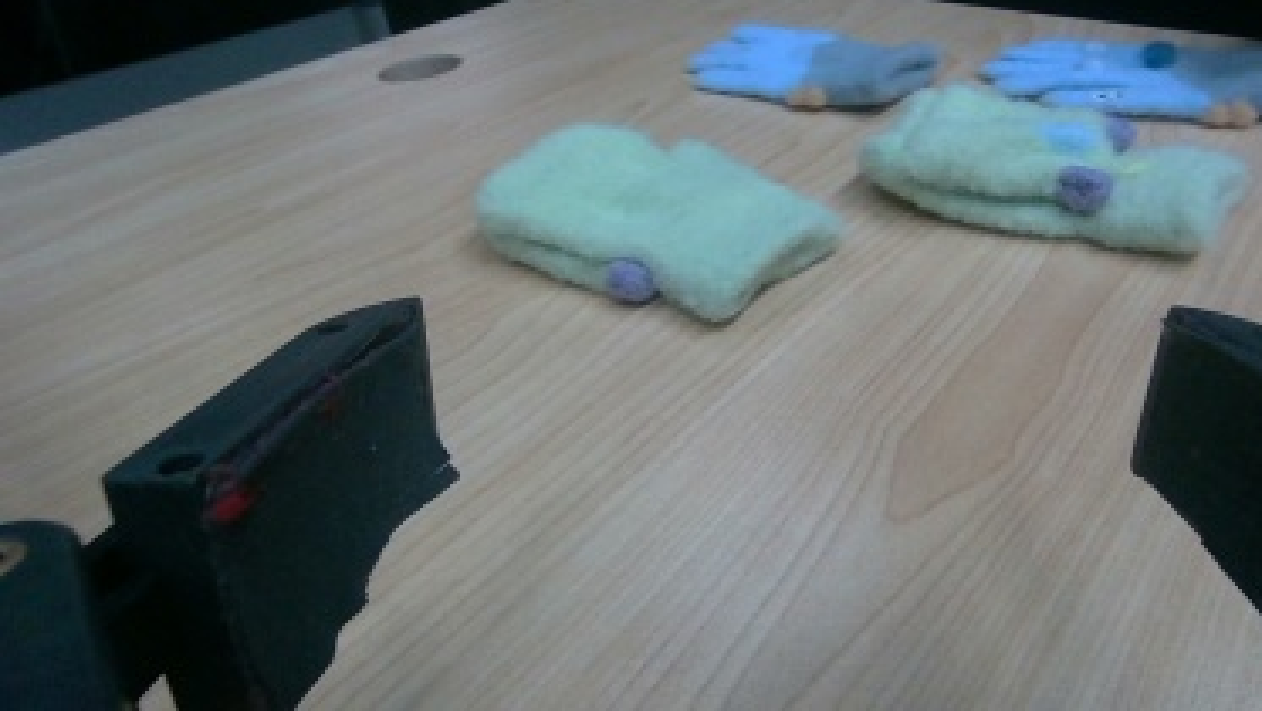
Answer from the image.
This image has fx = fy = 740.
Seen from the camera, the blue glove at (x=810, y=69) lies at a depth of 13.9 inches.
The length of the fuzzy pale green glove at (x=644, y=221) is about 4.5 inches.
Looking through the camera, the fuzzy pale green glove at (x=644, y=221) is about 9.2 inches away.
